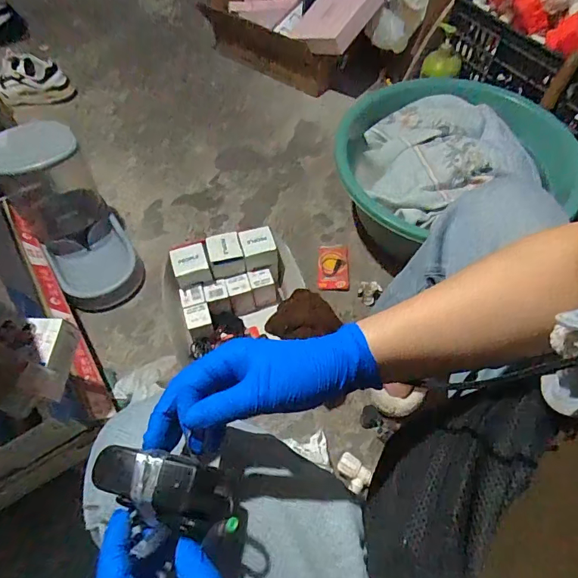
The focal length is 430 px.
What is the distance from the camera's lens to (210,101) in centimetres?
134.6

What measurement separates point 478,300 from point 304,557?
21.5cm

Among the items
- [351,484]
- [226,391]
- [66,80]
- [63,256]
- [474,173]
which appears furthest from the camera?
[66,80]

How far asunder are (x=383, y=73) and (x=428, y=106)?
415 mm

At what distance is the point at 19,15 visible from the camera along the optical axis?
1629 millimetres

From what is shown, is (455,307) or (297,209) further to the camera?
(297,209)

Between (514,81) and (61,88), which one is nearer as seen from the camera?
(514,81)

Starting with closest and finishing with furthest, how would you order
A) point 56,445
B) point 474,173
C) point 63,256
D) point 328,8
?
1. point 56,445
2. point 474,173
3. point 63,256
4. point 328,8

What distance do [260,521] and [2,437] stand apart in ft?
1.377

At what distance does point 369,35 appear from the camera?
1212 mm

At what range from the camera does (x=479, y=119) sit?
3.116ft

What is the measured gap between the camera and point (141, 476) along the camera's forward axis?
0.267m

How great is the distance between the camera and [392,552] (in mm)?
351

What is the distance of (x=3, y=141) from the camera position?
819 millimetres

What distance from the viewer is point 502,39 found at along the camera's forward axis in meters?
0.993

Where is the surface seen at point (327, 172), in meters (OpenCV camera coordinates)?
(0.102, -0.307, 1.138)

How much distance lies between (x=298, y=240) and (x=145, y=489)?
0.792m

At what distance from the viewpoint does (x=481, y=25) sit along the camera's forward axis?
1024mm

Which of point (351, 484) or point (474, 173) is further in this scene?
point (474, 173)

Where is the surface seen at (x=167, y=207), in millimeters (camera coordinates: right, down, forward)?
(-304, -203, 1091)

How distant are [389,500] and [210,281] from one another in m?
0.580

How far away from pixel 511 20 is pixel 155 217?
0.953m

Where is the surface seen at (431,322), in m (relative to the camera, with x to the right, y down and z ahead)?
(0.101, 0.024, 0.304)
